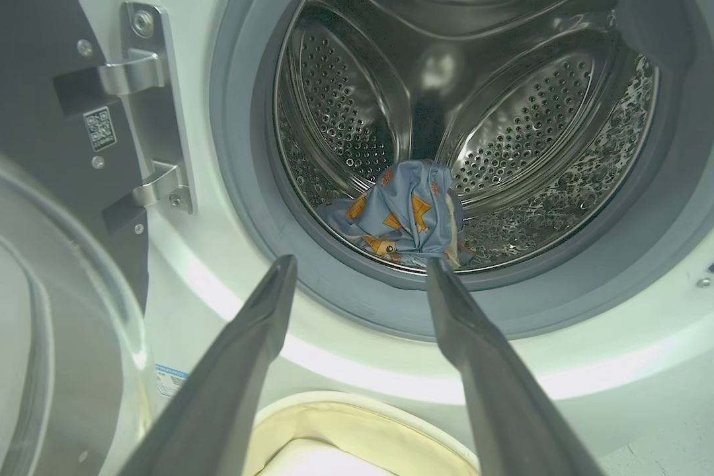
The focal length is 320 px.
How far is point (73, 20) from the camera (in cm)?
13.2
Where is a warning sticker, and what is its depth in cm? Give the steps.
Pixel: (98, 119)
Opposite edges: (94, 109), (106, 146)
Apparent span = sqrt((106 - 94)**2 + (146 - 109)**2) = 39 px
Physical span ~ 1.8 cm
Depth = focal length * physical span / apparent span = 320 * 1.8 / 39 = 14.8 cm
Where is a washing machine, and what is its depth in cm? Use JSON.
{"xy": [201, 116], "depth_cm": 19.0}
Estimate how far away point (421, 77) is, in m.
0.454
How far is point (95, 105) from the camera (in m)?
0.151
